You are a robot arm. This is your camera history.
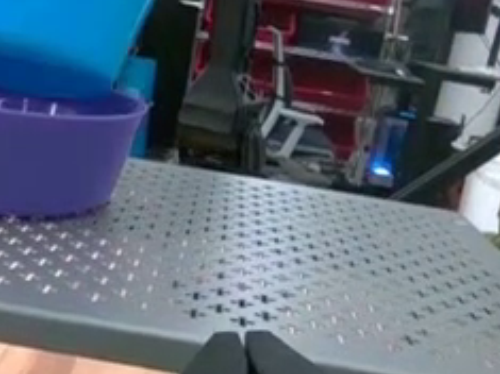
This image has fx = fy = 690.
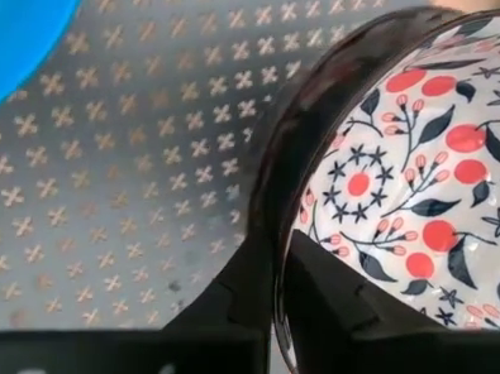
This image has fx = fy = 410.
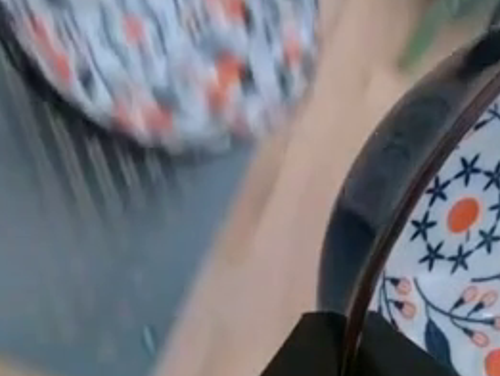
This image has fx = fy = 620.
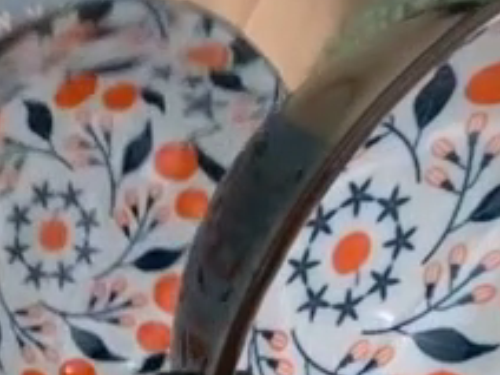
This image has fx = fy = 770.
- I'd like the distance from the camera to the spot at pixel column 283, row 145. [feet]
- The range from the camera to the spot at pixel column 283, row 145 is 0.3 ft.
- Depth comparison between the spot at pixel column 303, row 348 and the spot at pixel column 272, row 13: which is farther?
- Of the spot at pixel column 303, row 348 and the spot at pixel column 272, row 13, the more remote from the camera is the spot at pixel column 272, row 13.
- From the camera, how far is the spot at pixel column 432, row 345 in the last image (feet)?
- The camera sees the spot at pixel column 432, row 345 in the last image at a depth of 0.5 ft.
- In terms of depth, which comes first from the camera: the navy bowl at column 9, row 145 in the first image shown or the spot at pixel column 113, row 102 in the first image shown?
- Out of the navy bowl at column 9, row 145 in the first image shown and the spot at pixel column 113, row 102 in the first image shown, closest to the camera is the navy bowl at column 9, row 145 in the first image shown.
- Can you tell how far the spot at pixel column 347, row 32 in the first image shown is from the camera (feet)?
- The depth at the spot at pixel column 347, row 32 in the first image shown is 13.7 ft.
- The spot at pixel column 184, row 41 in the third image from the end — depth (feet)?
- By my estimate, the spot at pixel column 184, row 41 in the third image from the end is 0.5 ft from the camera.
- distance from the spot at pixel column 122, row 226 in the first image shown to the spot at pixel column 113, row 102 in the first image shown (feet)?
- From the spot at pixel column 122, row 226 in the first image shown to the spot at pixel column 113, row 102 in the first image shown it is 0.2 ft.
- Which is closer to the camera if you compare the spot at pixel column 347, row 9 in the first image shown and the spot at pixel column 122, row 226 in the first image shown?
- Between the spot at pixel column 122, row 226 in the first image shown and the spot at pixel column 347, row 9 in the first image shown, the nearer to the camera turns out to be the spot at pixel column 122, row 226 in the first image shown.
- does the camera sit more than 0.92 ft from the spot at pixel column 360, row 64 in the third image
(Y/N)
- Y.
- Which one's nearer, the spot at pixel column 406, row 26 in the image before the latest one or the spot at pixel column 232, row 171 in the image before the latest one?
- The spot at pixel column 406, row 26 in the image before the latest one and the spot at pixel column 232, row 171 in the image before the latest one differ in depth, and the closer of them is the spot at pixel column 232, row 171 in the image before the latest one.
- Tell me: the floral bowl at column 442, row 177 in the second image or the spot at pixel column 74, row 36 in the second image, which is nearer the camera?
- Comparing the floral bowl at column 442, row 177 in the second image and the spot at pixel column 74, row 36 in the second image, the smaller distance from the camera belongs to the spot at pixel column 74, row 36 in the second image.
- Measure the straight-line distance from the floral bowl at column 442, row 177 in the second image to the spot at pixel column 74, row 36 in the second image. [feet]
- The 3D distance between the floral bowl at column 442, row 177 in the second image and the spot at pixel column 74, row 36 in the second image comes to 0.5 ft.
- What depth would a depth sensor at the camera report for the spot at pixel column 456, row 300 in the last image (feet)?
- The image puts the spot at pixel column 456, row 300 in the last image at a depth of 0.5 ft.
